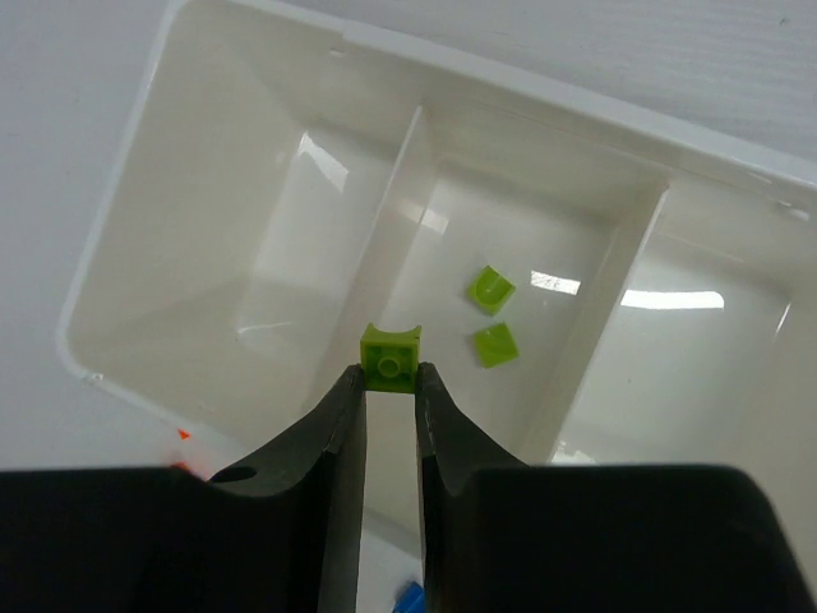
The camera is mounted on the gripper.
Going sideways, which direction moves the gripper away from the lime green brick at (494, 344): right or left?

Left

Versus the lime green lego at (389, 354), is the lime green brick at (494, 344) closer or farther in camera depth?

Farther

